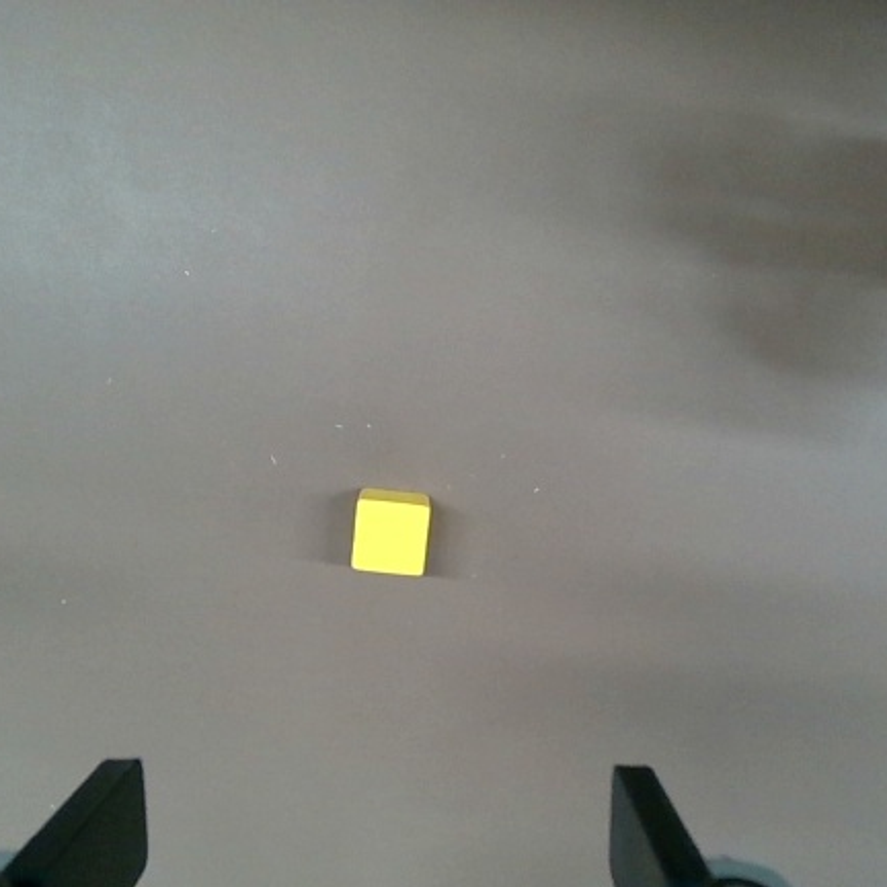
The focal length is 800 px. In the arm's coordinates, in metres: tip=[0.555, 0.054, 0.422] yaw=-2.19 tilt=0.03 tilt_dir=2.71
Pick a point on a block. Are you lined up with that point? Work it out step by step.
Block: at (393, 534)
Where the gripper would land: (414, 499)
Offset right in the picture ≈ -0.014 m
Offset up in the picture ≈ -0.022 m
Picture right, in the arm's axes = (cos(yaw), sin(yaw)) = (cos(-2.19), sin(-2.19)) = (-0.580, -0.814)
Picture up, in the arm's axes = (-sin(yaw), cos(yaw)) = (0.814, -0.580)
Move = offset right × picture right + offset up × picture up = -0.014 × (-0.580, -0.814) + (-0.022) × (0.814, -0.580) = (-0.010, 0.024) m
Target = tip + move = (0.555, 0.054) + (-0.010, 0.024) = (0.545, 0.078) m
Distance to move = √((-0.010)² + 0.024²) = 0.026 m
Lined up (within 0.02 m)? 0.026 ≥ 0.02, so no
